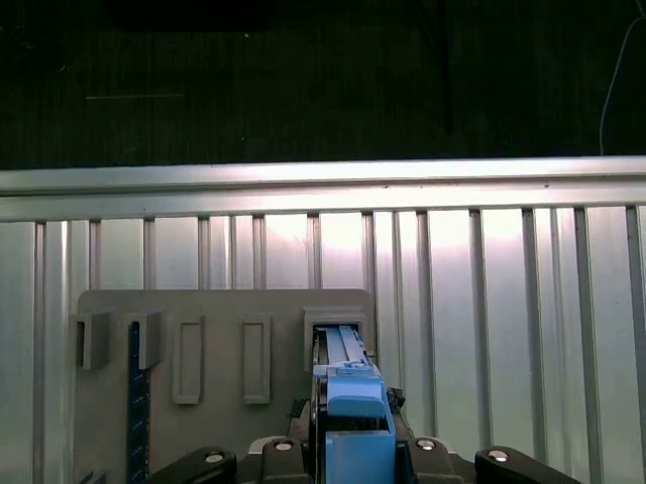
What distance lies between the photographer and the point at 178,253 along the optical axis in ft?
0.940

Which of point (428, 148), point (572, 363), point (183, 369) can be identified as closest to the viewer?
point (183, 369)

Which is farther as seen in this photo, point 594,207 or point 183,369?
point 594,207

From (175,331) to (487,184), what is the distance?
0.245 metres

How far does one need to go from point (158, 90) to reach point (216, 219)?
37.87 inches

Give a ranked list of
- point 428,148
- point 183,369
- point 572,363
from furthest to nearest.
point 428,148
point 572,363
point 183,369

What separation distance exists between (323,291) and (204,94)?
0.970 m

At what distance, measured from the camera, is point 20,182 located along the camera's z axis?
28.3 cm

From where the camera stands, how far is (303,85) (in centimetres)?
108.8

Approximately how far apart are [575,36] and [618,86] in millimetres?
186

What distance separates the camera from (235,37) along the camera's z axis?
109.1 centimetres

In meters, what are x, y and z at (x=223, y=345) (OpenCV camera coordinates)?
(-0.067, 0.067, 0.274)

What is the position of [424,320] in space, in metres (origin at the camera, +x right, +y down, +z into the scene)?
(0.074, 0.053, 0.290)

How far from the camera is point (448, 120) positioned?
1.094 m

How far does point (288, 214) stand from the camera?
29.1 cm

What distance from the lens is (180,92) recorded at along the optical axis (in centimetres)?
108.0

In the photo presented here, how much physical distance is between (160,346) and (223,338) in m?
0.042

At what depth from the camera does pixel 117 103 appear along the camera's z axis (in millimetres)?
1075

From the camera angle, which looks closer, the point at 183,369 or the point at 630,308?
the point at 183,369

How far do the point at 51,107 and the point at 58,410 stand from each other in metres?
1.082

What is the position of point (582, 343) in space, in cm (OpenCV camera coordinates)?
(19.2, 7.1, 29.1)

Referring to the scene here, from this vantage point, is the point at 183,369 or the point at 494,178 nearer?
the point at 183,369

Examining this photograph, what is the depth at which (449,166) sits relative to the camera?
29.3cm
